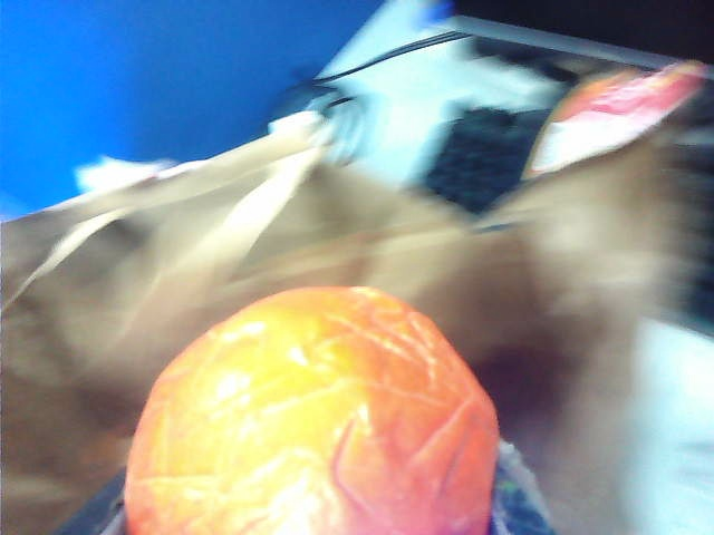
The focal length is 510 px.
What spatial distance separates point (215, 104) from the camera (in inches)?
23.73

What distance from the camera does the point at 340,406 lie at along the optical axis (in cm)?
7.4

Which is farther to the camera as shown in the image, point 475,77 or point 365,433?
point 475,77

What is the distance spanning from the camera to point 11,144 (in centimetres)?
48.5

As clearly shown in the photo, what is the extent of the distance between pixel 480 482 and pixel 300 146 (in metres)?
0.190

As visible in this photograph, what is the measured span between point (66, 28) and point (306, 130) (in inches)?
14.40

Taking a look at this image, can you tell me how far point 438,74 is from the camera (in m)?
0.590

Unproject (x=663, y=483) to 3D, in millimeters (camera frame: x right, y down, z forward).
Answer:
(205, 148, 347)

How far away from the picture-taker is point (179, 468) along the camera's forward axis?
74 mm

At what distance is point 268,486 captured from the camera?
0.225ft

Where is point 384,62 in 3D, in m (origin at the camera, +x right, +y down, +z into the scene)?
(0.026, -0.254, 0.637)

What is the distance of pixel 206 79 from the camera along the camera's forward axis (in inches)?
22.83

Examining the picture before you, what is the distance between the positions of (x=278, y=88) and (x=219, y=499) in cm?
63.9

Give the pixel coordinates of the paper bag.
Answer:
(368, 268)

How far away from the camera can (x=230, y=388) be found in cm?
7.7

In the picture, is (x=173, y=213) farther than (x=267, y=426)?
Yes

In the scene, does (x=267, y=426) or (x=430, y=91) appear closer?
(x=267, y=426)

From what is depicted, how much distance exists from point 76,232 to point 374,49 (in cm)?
50.4
